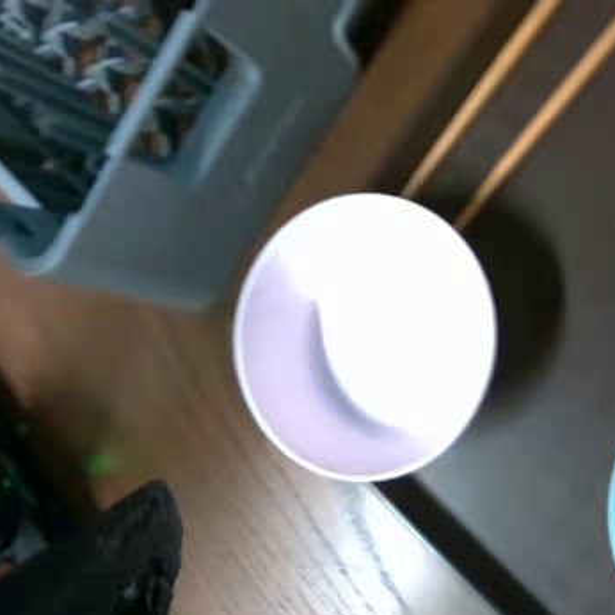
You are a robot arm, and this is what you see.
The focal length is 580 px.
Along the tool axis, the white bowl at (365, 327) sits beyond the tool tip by 18.8 centimetres.
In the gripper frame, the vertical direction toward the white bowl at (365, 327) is down.
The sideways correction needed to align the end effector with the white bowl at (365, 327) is 1.3 centimetres left.
